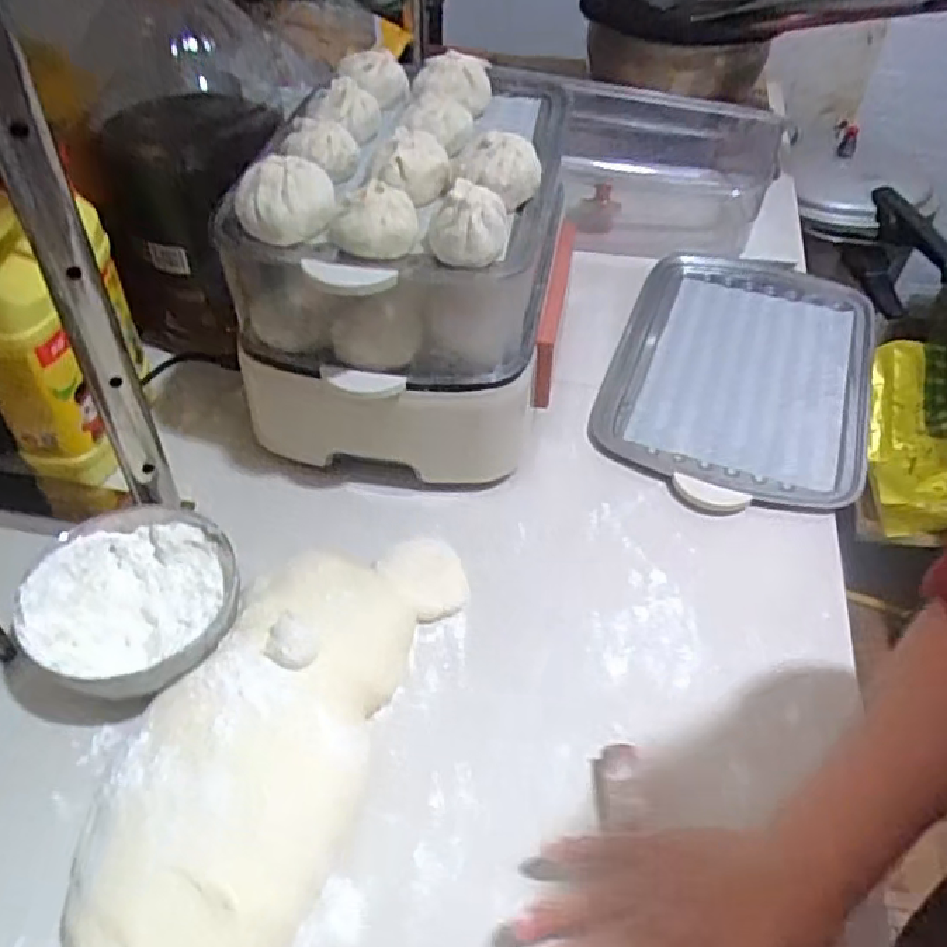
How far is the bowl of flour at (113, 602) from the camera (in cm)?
56.1
